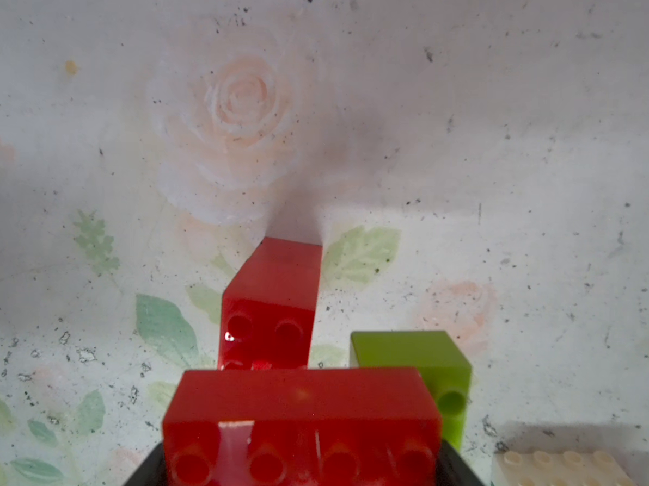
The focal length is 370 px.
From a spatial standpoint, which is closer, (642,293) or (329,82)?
(329,82)

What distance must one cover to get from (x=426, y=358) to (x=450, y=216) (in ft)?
0.314

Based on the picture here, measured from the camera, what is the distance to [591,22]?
6.55 inches

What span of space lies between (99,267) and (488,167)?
213 millimetres

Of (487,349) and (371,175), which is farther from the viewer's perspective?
(487,349)

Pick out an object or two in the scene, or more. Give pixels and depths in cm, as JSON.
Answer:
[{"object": "wide red eight-stud plastic brick", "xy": [298, 415], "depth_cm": 8.3}, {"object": "lime-green plastic brick", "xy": [410, 360], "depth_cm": 11.0}, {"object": "narrow red brick column", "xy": [272, 298], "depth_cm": 12.8}]

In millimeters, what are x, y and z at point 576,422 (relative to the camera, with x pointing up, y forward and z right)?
(-95, 216, 143)

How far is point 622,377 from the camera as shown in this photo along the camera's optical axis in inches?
8.18

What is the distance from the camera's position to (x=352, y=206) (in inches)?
7.44

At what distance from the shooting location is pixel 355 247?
19.4 cm

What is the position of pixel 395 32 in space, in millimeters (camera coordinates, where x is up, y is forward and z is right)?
(89, 169, 32)

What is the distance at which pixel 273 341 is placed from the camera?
0.126 metres

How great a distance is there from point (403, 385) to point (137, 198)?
6.48 inches

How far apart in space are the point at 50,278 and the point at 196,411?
0.586ft

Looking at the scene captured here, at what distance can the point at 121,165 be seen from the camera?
18.7 cm

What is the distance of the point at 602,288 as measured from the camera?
196 millimetres

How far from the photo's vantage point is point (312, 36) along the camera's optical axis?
170mm
